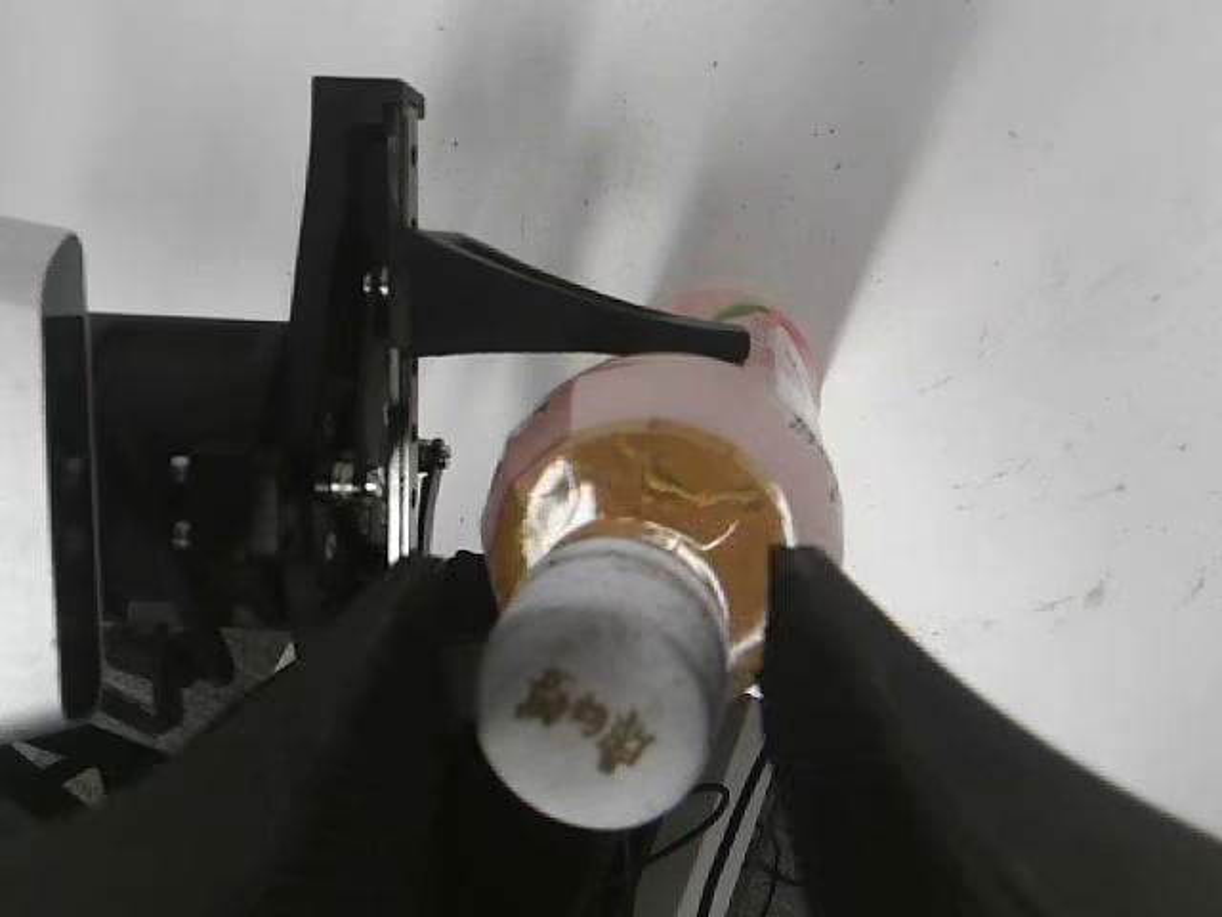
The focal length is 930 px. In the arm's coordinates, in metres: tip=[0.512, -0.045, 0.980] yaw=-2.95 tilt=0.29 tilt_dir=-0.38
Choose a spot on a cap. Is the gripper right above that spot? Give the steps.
Cap: at (608, 690)
Where the gripper would land: (606, 620)
Offset right in the image ≈ 0.004 m
Offset up in the image ≈ 0.001 m
Image right, in the arm's axes = (cos(yaw), sin(yaw)) = (cos(-2.95), sin(-2.95)) = (-0.982, -0.190)
Image up, in the arm's axes = (-sin(yaw), cos(yaw)) = (0.190, -0.982)
Move = offset right * image right + offset up * image up = 0.004 * (-0.982, -0.190) + 0.001 * (0.190, -0.982) = (-0.004, -0.002) m
Target = tip + move = (0.512, -0.045) + (-0.004, -0.002) = (0.508, -0.047) m
Distance to move = sqrt((-0.004)^2 + (-0.002)^2) = 0.004 m
Lined up (within 0.02 m)? 0.004 < 0.02, so yes
